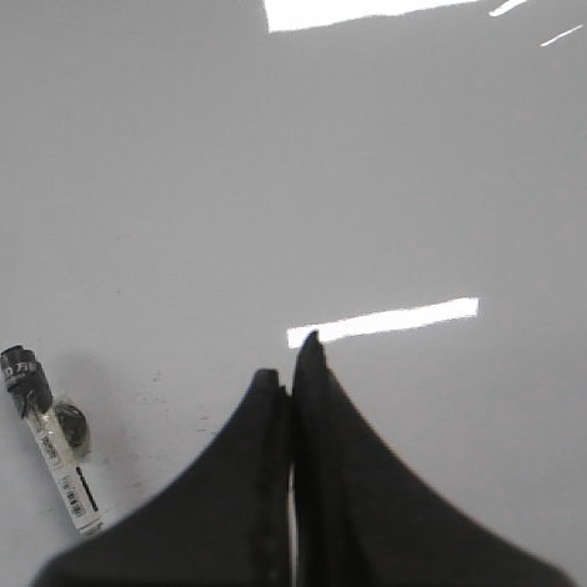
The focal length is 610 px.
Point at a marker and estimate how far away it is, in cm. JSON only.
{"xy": [25, 380], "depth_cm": 34.0}
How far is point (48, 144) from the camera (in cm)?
40.0
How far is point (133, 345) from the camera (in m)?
0.378
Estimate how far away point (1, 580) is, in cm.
35.0
